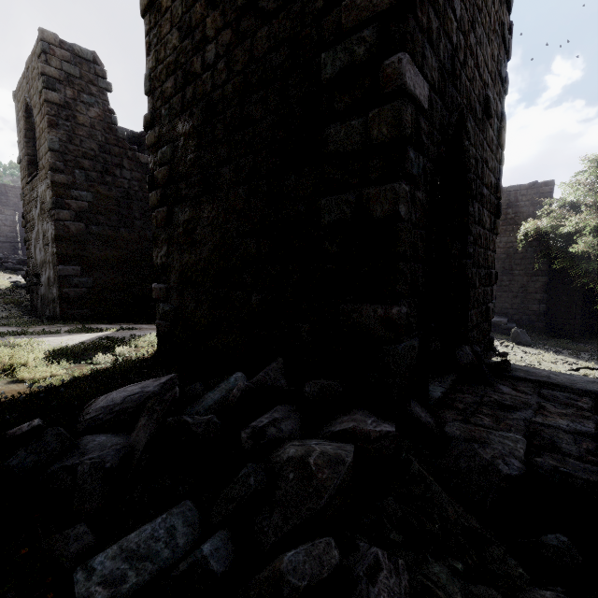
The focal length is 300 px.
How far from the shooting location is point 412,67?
120 inches

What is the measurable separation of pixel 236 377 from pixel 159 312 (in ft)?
13.6

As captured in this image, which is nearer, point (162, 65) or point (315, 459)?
point (315, 459)

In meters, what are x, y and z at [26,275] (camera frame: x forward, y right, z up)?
(14.94, -13.61, 1.19)

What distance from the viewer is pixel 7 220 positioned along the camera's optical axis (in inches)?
1320

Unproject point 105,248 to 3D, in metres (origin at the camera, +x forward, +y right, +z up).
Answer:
(12.38, -8.02, 2.11)

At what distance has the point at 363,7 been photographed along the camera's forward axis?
10.3ft

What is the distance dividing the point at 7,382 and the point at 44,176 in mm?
10703

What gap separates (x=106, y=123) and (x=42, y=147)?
247 cm

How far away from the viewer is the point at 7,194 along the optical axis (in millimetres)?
38625

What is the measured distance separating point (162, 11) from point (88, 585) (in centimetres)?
875

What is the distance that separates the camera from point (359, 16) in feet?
10.5

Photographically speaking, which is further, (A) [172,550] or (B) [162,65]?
(B) [162,65]

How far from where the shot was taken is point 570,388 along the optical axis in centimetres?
461

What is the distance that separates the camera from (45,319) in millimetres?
12250

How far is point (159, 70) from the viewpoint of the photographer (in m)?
6.26

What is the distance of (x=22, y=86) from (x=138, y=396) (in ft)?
56.5

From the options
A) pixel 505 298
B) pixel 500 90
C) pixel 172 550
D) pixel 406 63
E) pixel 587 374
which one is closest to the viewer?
pixel 172 550

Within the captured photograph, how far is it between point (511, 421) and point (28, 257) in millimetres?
19628

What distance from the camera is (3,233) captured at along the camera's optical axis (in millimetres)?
33312

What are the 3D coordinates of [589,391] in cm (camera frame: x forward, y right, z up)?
(448, 435, -138)

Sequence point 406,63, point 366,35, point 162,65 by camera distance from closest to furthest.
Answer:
point 406,63
point 366,35
point 162,65

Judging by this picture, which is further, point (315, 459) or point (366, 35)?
point (366, 35)
